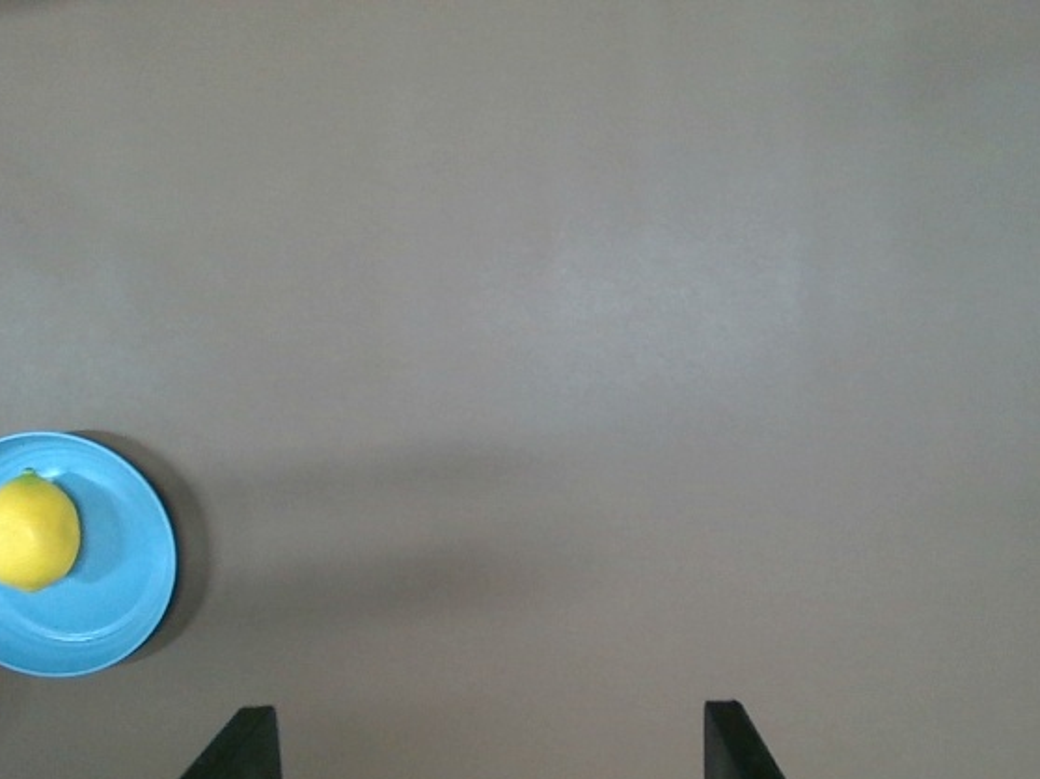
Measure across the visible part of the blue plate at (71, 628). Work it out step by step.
Real span ≈ 19.6 cm
Edge pixels: (58, 433), (58, 675)
Span in pixels = 675 − 433 = 242 px
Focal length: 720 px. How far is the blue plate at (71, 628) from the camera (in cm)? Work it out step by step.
Depth = focal length × real span ÷ span in pixels = 720 × 19.6 ÷ 242 = 58.3 cm
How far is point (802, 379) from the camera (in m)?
0.566
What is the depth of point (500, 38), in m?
0.540
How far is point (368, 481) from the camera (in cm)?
57.6
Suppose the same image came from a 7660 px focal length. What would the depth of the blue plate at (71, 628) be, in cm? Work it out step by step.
Depth = focal length × real span ÷ span in pixels = 7660 × 19.6 ÷ 242 = 620.4 cm
